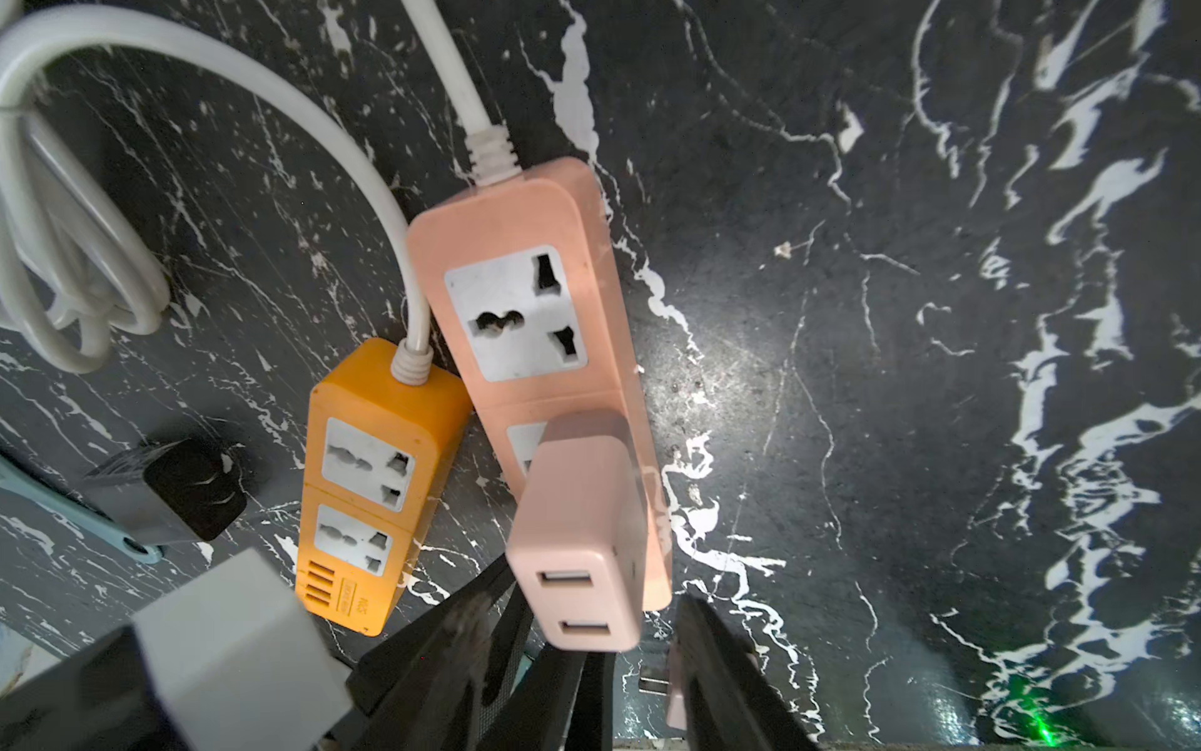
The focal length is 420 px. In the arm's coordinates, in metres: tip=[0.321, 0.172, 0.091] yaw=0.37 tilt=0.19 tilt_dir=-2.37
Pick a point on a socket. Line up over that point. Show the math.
Socket: pixel (540, 212)
Spot straight below the gripper: (621, 409)
Gap right in the picture: about -0.020 m
Gap up in the picture: about 0.073 m
Picture right, in the arm's axes = (cos(yaw), sin(yaw)) = (cos(0.37), sin(0.37)) = (0.932, 0.362)
Picture up, in the arm's axes = (-sin(yaw), cos(yaw)) = (-0.362, 0.932)
Move = gap right * picture right + gap up * picture up = -0.020 * (0.932, 0.362) + 0.073 * (-0.362, 0.932) = (-0.045, 0.061) m
Target = tip + move = (0.321, 0.172) + (-0.045, 0.061) = (0.276, 0.233) m
Length of the move = sqrt((-0.045)^2 + 0.061^2) = 0.076 m
Already lined up (within 0.02 m)? 0.076 >= 0.02, so no
